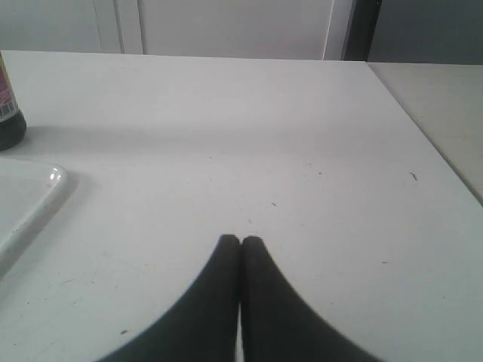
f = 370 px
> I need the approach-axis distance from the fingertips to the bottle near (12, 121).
0.316 meters along the approach axis.
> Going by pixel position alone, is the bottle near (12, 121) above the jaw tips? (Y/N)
Y.
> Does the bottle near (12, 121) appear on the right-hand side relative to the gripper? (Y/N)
N.
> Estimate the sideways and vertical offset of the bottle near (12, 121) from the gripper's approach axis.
You'd move 0.253 meters left and 0.030 meters down.
